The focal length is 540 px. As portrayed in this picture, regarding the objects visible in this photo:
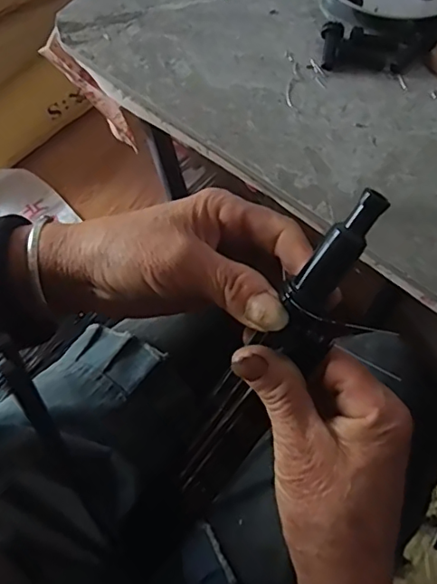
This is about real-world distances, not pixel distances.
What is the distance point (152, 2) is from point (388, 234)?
0.283 metres

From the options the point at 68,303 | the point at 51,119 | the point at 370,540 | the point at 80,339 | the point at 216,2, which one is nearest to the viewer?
the point at 370,540

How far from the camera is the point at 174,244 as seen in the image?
268 mm

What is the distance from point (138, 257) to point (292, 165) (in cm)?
16.0

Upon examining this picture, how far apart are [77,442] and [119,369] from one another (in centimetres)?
7.4

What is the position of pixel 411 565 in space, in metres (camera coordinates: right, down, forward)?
(0.339, 0.468, 1.019)

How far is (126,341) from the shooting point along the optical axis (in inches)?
21.66

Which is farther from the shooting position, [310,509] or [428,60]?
[428,60]

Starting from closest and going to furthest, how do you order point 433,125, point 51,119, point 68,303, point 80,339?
point 68,303 < point 433,125 < point 80,339 < point 51,119

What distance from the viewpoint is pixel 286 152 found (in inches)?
15.05

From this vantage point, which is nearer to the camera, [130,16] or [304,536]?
[304,536]

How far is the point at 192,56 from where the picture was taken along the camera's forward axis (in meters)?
0.417

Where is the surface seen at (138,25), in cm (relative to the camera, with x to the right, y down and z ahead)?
(-6.7, -22.3, 43.2)

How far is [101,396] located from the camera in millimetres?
522

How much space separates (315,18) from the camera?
0.425 m

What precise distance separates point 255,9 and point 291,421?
0.345 meters

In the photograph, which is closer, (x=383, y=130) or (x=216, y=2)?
(x=383, y=130)

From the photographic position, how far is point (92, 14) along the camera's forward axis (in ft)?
1.439

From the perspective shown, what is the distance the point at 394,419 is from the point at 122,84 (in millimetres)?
318

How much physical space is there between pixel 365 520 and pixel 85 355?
0.369 m

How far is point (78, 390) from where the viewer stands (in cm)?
52.7

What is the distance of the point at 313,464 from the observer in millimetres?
252

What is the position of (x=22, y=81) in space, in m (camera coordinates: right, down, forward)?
(-0.434, -0.466, 1.172)
